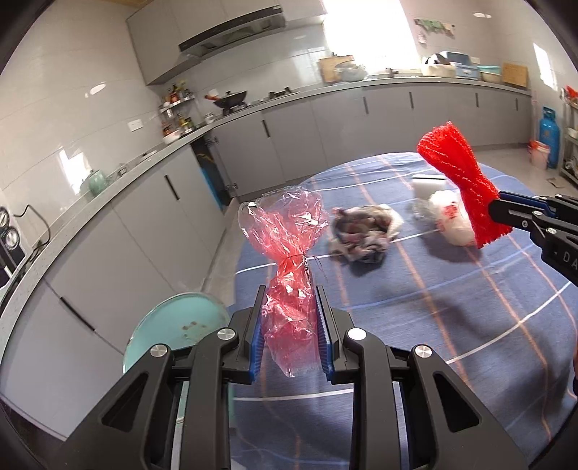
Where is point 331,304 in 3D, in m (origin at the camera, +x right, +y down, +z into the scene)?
(0.046, 0.074, 0.234)

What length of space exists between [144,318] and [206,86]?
2.309 metres

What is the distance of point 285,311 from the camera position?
0.335 ft

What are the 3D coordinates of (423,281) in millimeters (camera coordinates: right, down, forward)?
(155, 51, 221)

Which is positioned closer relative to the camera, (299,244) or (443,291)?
(299,244)

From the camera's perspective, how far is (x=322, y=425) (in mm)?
129

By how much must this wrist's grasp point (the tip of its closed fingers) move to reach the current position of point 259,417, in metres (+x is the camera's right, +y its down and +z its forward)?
(-0.028, 0.134, 0.028)

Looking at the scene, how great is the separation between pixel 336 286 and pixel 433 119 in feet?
6.664

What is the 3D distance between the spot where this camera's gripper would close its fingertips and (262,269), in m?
0.181

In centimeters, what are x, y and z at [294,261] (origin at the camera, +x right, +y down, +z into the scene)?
(0.3, 1.4, 13.0)

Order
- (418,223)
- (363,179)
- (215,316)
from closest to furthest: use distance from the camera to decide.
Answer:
1. (418,223)
2. (215,316)
3. (363,179)

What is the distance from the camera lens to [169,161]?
1023 mm

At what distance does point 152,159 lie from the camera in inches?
33.68

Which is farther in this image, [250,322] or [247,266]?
[247,266]

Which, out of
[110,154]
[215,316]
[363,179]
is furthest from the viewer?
[110,154]

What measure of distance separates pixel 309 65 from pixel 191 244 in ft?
6.359

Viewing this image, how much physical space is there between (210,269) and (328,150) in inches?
50.59

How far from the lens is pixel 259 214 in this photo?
0.507 feet

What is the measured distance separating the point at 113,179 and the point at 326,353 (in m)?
1.537

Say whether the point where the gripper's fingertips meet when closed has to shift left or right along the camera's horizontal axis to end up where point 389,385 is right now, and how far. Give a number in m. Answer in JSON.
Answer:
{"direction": "right", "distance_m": 0.031}

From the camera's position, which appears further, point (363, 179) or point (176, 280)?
point (176, 280)

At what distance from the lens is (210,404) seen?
0.045 meters

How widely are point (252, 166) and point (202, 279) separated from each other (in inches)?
41.71

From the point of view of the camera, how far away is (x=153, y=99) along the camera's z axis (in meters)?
1.581

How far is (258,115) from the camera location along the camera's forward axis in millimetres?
1535

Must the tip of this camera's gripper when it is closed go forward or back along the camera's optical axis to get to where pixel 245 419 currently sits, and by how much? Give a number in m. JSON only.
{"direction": "forward", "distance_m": 0.034}

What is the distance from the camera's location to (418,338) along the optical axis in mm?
170
